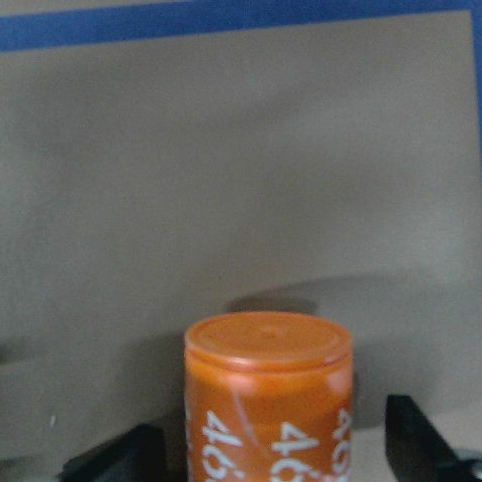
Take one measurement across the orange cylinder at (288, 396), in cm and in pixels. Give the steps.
Actual size: about 4.5 cm
Opposite edges: (185, 396), (350, 396)
Size in pixels = 350 - 185 = 165 px
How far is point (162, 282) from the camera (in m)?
0.150
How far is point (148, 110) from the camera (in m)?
0.145
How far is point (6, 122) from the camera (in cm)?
14.0
